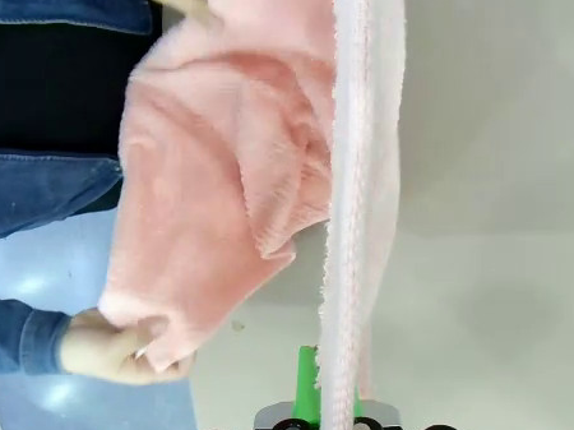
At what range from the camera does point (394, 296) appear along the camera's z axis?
0.553 meters

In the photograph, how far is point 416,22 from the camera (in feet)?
1.558

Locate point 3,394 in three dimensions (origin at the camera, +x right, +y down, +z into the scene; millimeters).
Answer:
(-2111, 1250, 2763)

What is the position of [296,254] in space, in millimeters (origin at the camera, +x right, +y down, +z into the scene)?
(12, 50, 589)

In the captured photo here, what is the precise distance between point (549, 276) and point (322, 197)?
0.283 metres

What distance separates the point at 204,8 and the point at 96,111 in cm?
18.1

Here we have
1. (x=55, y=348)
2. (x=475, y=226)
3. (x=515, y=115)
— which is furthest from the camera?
(x=475, y=226)

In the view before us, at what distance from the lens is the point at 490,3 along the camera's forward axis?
43.9 centimetres

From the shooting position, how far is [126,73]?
547mm

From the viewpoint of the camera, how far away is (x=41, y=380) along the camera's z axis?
2.464 meters

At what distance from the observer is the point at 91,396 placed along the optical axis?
2265 mm

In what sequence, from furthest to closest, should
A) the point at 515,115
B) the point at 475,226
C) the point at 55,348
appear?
the point at 475,226, the point at 515,115, the point at 55,348

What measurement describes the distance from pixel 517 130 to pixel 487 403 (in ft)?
1.154

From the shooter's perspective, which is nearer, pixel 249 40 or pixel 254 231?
pixel 249 40

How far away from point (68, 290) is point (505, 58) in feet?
7.245

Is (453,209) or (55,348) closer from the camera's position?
(55,348)

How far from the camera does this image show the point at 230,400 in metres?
0.693

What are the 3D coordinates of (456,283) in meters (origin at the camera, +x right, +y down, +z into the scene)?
(0.200, 0.081, 0.520)

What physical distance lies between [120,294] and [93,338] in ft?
0.171

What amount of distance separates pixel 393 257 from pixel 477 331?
5.55 inches

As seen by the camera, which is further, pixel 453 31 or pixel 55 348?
pixel 453 31

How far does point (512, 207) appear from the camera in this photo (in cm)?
47.7

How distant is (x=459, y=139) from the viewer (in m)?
0.485
